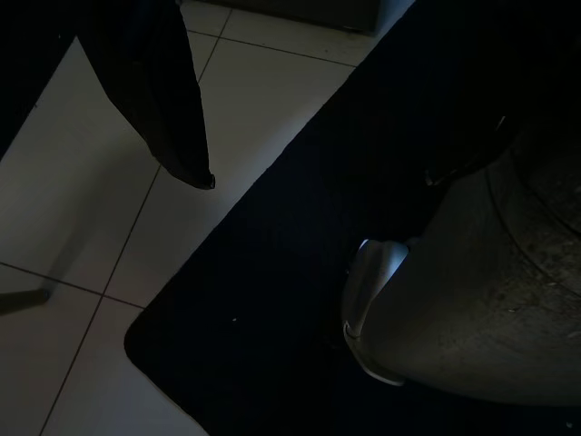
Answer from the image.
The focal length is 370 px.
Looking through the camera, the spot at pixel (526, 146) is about 4.2in away.
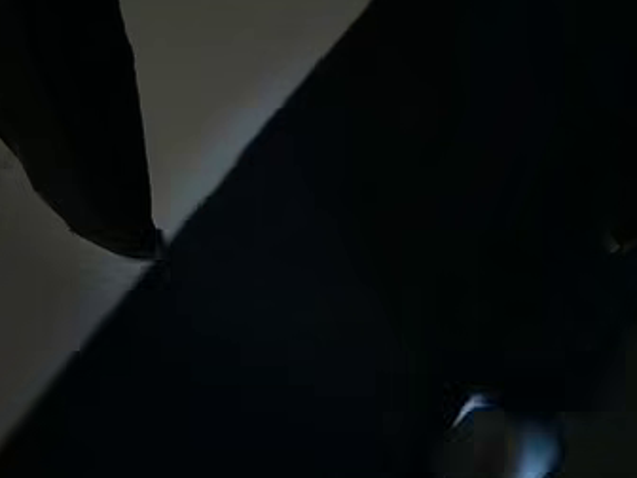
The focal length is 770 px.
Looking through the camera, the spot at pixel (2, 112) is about 3.3in away.
